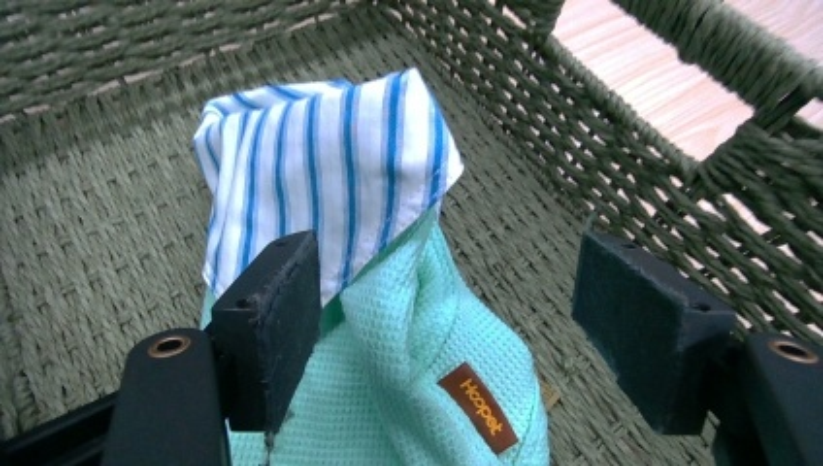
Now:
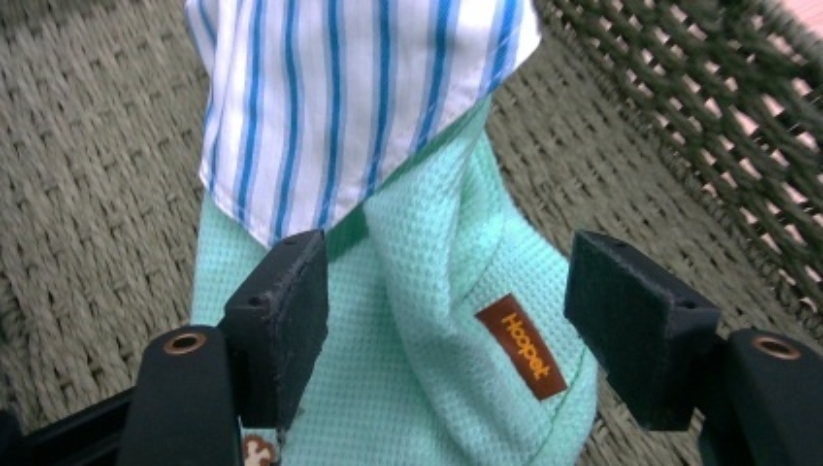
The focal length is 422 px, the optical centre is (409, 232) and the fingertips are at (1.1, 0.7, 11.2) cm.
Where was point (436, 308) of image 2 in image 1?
[399, 378]
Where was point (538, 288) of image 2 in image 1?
[490, 356]
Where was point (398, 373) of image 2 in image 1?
[376, 440]
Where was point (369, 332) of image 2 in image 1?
[349, 404]
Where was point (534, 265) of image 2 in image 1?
[485, 336]
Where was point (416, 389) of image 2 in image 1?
[392, 453]
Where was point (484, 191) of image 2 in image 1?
[440, 276]
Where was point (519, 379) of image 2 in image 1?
[478, 436]
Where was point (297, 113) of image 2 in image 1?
[285, 225]
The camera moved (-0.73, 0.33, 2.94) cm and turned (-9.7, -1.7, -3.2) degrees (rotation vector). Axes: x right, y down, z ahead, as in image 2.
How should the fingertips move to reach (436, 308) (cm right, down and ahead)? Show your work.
Same point in image 1: (399, 378)
Lens distortion: small
Without the rotation = (399, 378) rotated by (9.7, 1.7, 3.2) degrees = (406, 301)
Disparity in x = 406 - 436 = -30 px
Pixels from centre = 406 - 409 = -3 px
Depth = (focal length * move right - pixels from centre * move ahead) / disparity = (422 * (-0.73) - (-3) * 2.94) / (-30) = (-308.06 - (-8.82)) / (-30) = -299.24 / (-30) = 10.0 cm
Right of the camera = (x - centre x) * depth / focal length = (436 - 409) * 10.0 / 422 = 0.6 cm
Down from the camera = (y - centre y) * depth / focal length = (308 - 232) * 10.0 / 422 = 1.8 cm
From the fingertips = (right, down, depth) - fingertips = (0.6, 1.8, 10.0) - (1.1, 0.7, 11.2) = (-0.5, 1.1, -1.2) cm
Is that point where the fingertips would close? yes
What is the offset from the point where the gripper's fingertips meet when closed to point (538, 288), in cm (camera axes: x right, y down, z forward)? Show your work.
Same point in image 1: (490, 356)
Lens distortion: small
Without the rotation = (490, 356) rotated by (9.7, 1.7, 3.2) degrees = (495, 286)
Disparity in x = 495 - 538 = -43 px
Pixels from centre = 495 - 409 = 86 px
Depth = (focal length * move right - pixels from centre * move ahead) / disparity = (422 * (-0.73) - 86 * 2.94) / (-43) = (-308.06 - 252.84) / (-43) = -560.9 / (-43) = 13.0 cm
Right of the camera = (x - centre x) * depth / focal length = (538 - 409) * 13.0 / 422 = 4.0 cm
Down from the camera = (y - centre y) * depth / focal length = (288 - 232) * 13.0 / 422 = 1.7 cm
From the fingertips = (right, down, depth) - fingertips = (4.0, 1.7, 13.0) - (1.1, 0.7, 11.2) = (2.9, 1.0, 1.8) cm
Is that point where the fingertips would close? maybe
